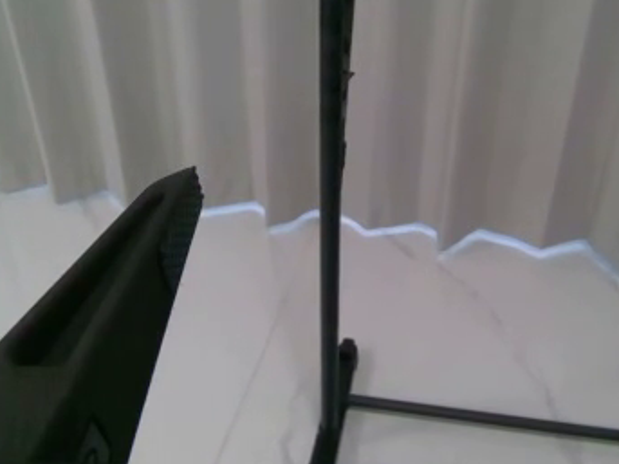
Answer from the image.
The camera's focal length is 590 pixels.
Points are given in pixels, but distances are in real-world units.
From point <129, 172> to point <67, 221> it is 18 centimeters.
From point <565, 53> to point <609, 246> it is 47 centimeters.
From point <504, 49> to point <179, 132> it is 78 centimeters.
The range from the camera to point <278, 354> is 110 centimeters.
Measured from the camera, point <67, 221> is 146 centimeters away.
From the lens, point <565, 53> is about 111 centimeters away.
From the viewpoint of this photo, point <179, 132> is 145 centimeters away.
